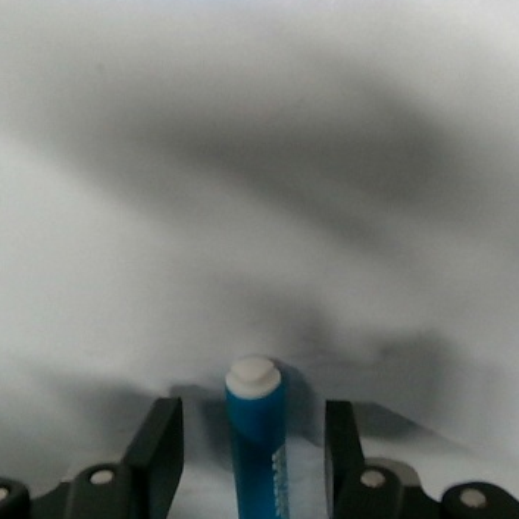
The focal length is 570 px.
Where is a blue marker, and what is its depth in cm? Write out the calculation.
Position in the image: (258, 462)
Opposite edges: (235, 467), (286, 466)
Size in pixels = sqrt((286 - 235)^2 + (467 - 466)^2) = 51 px
Real size ≈ 1.4 cm
Depth = focal length * real size / size in pixels = 570 * 1.4 / 51 = 15.6 cm
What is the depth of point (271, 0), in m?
0.135
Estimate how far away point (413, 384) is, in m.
0.162
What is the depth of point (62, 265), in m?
0.158
